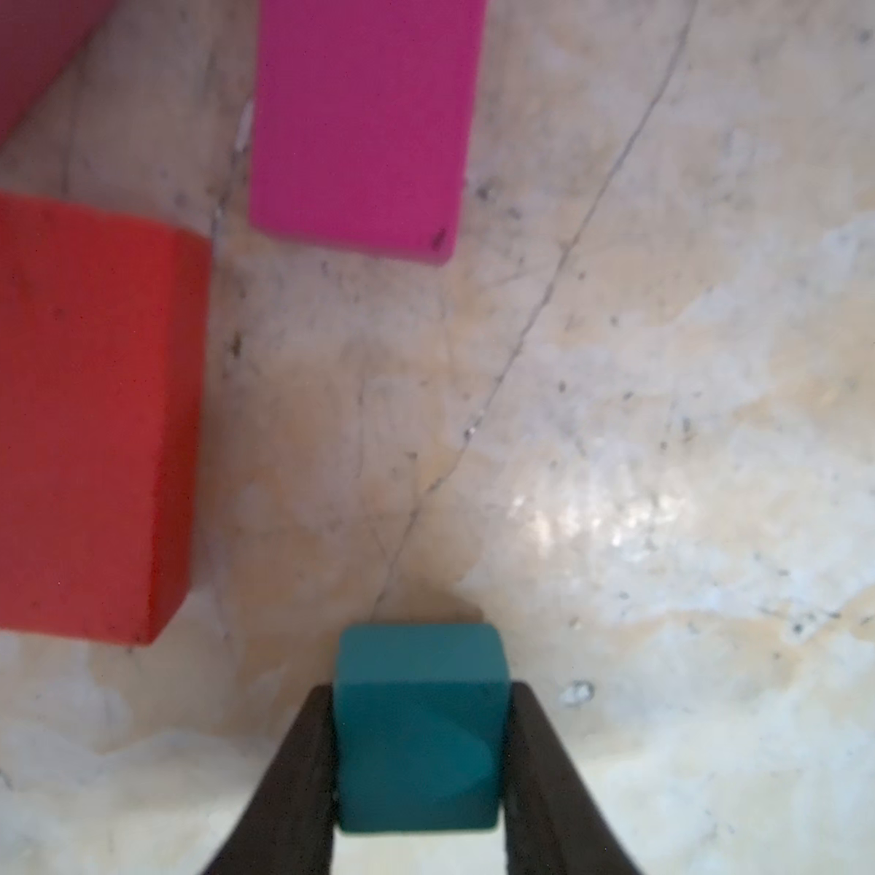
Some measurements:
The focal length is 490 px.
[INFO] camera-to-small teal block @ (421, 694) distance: 81 millimeters
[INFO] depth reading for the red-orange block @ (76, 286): 66 millimeters
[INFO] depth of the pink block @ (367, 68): 63 millimeters
